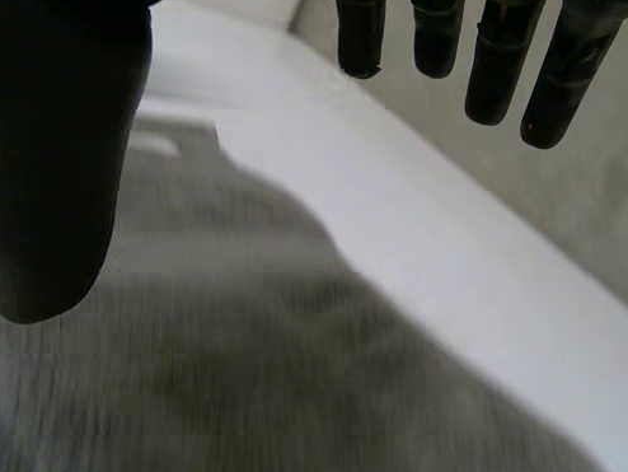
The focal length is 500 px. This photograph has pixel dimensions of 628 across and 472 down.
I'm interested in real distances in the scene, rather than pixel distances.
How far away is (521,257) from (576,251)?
0.363 ft

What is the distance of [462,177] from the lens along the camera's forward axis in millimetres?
671

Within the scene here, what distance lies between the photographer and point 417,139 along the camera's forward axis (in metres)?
0.719

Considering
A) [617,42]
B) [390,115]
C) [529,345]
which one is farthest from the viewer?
[390,115]

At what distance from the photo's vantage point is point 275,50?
749 mm

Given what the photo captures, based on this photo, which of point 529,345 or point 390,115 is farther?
point 390,115

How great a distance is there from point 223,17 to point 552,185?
1.749 ft

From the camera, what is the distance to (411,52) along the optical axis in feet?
2.427

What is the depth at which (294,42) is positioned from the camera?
0.850 m

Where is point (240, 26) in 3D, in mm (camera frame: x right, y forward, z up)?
(-110, 774, 319)

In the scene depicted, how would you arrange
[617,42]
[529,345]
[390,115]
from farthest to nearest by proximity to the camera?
1. [390,115]
2. [617,42]
3. [529,345]

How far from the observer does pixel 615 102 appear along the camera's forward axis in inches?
21.89

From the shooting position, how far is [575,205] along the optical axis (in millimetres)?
594

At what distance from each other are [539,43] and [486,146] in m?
0.140

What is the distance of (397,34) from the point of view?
2.481 feet

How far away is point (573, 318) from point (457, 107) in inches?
13.71

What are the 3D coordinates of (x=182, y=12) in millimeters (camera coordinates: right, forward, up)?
(-177, 689, 302)

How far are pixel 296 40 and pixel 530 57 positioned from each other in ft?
1.351

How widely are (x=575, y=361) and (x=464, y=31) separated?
0.470 m

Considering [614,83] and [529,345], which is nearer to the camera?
[529,345]

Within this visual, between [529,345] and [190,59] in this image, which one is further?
[190,59]

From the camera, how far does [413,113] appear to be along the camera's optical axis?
745mm

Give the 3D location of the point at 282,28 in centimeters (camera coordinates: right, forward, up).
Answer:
(-5.4, 88.7, 36.3)
